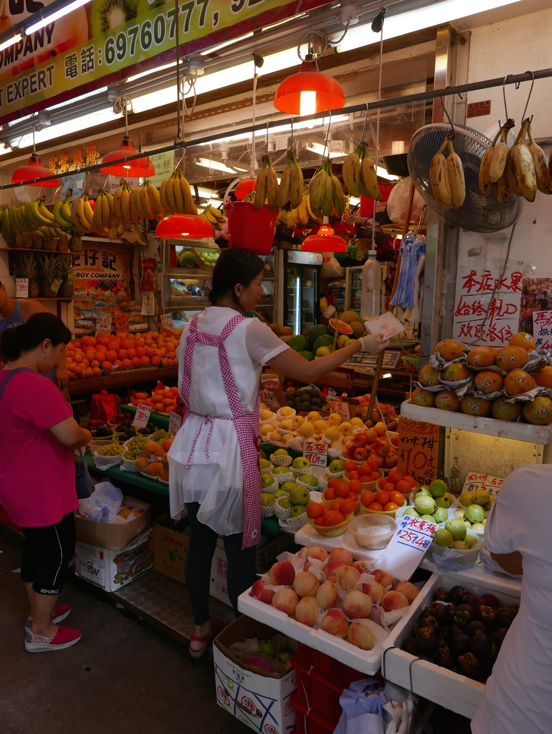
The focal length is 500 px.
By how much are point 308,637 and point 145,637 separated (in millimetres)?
1660

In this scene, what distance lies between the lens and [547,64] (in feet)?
8.16

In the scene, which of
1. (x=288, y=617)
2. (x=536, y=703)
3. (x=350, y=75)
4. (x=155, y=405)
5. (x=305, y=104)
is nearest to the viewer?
(x=536, y=703)

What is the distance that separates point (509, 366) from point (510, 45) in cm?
174

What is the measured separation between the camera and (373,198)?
8.45ft

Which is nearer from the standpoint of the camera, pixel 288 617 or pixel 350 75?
pixel 288 617

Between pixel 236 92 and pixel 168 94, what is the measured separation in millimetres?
692

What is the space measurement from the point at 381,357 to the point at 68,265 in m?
5.22

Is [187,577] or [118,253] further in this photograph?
[118,253]

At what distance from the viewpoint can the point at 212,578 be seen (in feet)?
10.4

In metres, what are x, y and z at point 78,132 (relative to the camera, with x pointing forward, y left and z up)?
(5.93, 2.36, 2.79)

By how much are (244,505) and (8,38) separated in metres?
5.05

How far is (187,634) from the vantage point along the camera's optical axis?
9.42 ft

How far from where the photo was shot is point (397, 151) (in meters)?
3.47

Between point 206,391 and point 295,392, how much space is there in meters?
2.40

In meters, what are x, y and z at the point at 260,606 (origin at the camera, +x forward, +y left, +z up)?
(1.95, 0.06, -0.94)

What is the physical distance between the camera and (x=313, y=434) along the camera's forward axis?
12.1ft

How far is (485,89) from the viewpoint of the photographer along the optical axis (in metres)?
2.67

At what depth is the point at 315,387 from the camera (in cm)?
488

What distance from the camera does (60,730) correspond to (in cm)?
239

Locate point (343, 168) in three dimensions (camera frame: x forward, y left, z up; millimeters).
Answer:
(2514, -340, 1005)

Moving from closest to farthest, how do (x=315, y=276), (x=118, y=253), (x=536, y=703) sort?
(x=536, y=703) → (x=118, y=253) → (x=315, y=276)

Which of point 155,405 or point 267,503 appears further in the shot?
point 155,405
